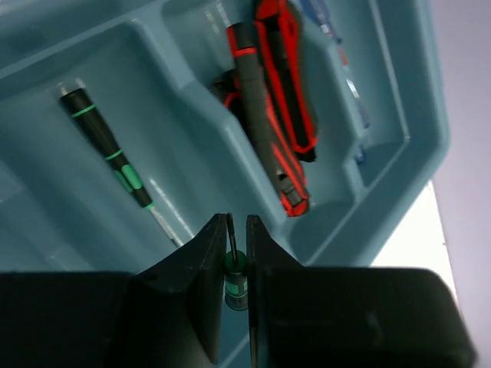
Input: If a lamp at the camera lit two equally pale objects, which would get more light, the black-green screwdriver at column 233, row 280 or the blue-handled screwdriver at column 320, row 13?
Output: The black-green screwdriver
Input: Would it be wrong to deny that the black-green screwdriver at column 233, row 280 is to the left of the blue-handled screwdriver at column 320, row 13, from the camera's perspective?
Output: Yes
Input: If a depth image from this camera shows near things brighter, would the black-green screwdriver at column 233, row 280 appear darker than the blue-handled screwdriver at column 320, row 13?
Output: No
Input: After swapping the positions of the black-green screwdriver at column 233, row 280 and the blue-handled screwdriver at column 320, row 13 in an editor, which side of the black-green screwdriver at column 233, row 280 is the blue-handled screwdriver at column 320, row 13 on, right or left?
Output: Left
